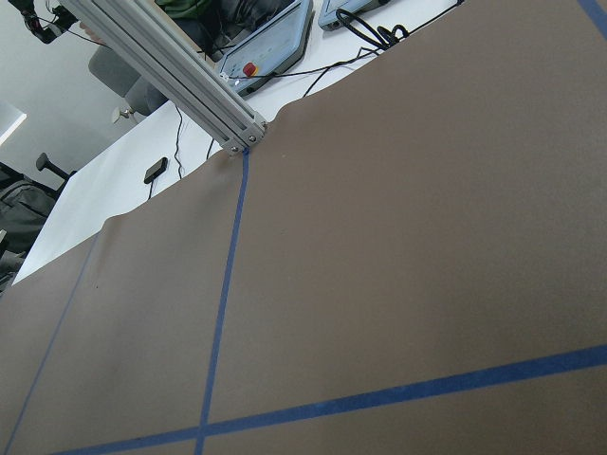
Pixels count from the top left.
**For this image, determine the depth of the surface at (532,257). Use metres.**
0.279 metres from the camera.

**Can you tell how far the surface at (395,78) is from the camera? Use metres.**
The depth is 0.482 metres.

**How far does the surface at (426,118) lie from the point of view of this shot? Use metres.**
0.415 metres.

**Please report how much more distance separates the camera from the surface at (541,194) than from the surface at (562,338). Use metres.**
The surface at (541,194) is 0.055 metres farther back.

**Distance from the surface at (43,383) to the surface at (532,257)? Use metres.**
0.658 metres

